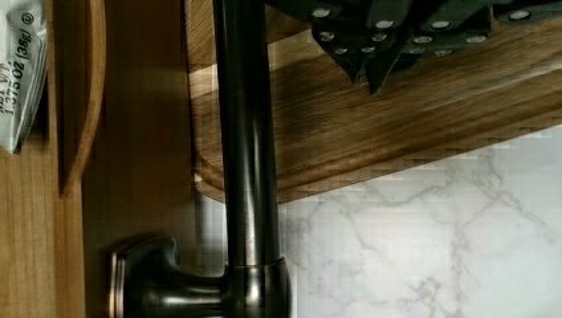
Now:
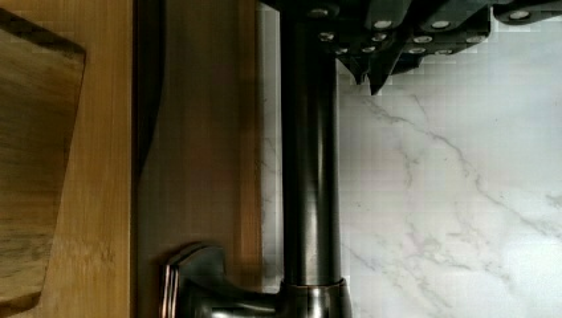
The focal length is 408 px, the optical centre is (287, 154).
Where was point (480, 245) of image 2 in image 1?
hidden
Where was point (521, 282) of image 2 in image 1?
hidden
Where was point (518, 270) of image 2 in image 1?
hidden
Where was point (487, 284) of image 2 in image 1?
hidden
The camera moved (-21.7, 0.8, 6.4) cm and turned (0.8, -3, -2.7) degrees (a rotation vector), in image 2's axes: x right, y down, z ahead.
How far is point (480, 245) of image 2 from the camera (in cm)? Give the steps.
In image 1: hidden, so can't triangulate
Depth by eye ≈ 22.9 cm
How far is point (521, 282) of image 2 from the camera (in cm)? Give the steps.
In image 1: hidden, so can't triangulate
Depth by eye ≈ 22.2 cm
